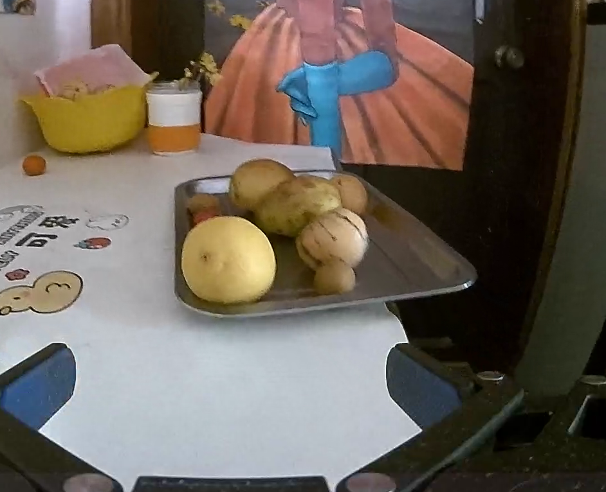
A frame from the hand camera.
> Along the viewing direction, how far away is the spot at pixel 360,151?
Maybe 1048 millimeters.
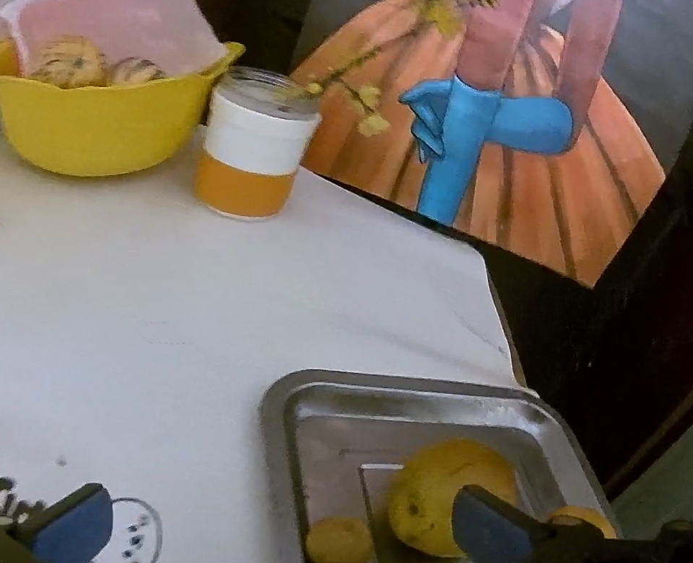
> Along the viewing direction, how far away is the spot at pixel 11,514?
Maybe 165 millimeters.
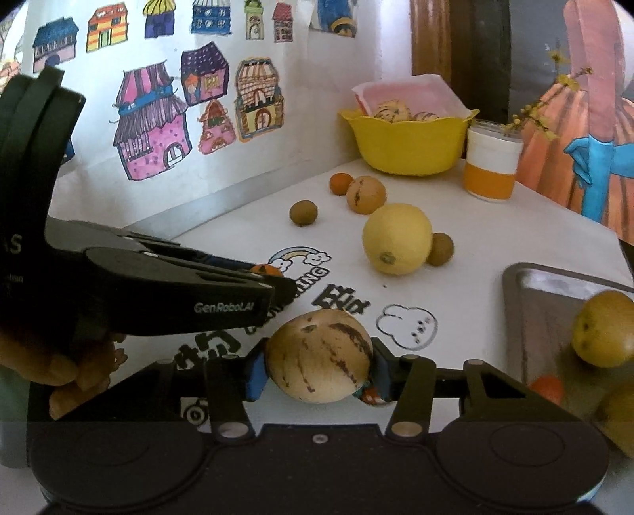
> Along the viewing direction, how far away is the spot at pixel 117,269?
Maybe 81 millimeters.
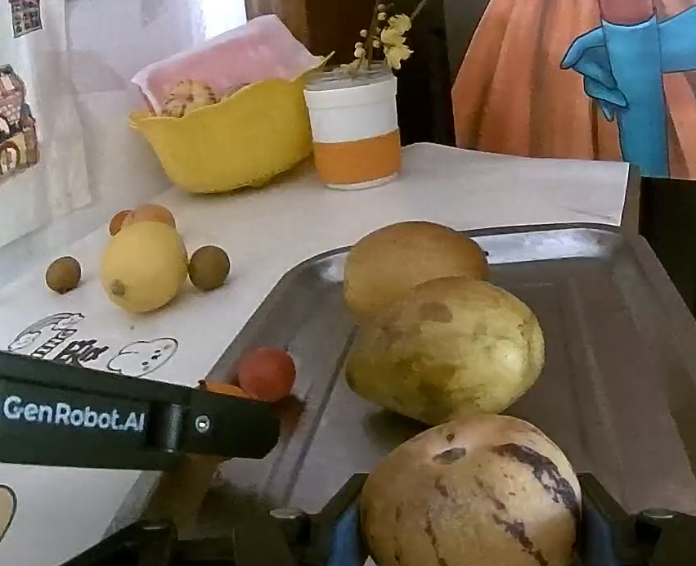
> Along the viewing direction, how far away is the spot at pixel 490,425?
Maybe 117 millimeters.
